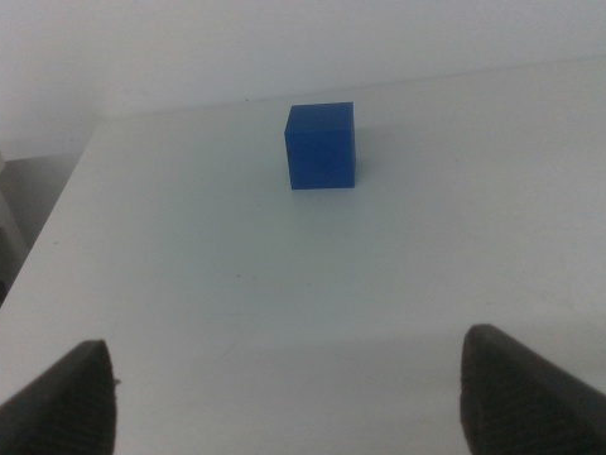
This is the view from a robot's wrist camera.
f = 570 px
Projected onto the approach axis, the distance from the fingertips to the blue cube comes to 302 millimeters.
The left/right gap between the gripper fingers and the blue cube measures 31 millimeters right.
